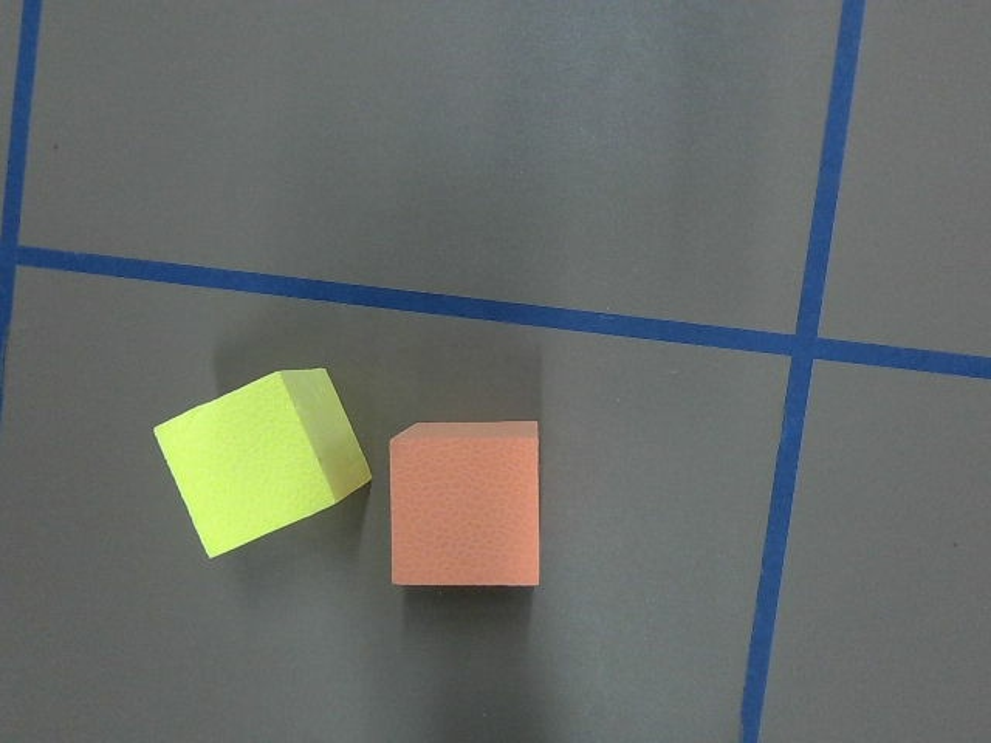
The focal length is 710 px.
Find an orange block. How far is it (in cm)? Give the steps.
Location: (466, 494)
Endpoints: (392, 503), (538, 503)
Span in pixels = 538 - 392 = 146 px
Real span ≈ 5.9 cm
Distance = focal length * real span / span in pixels = 710 * 5.9 / 146 = 28.7 cm
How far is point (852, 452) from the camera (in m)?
0.337
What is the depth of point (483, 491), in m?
0.289
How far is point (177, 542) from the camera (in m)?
0.365
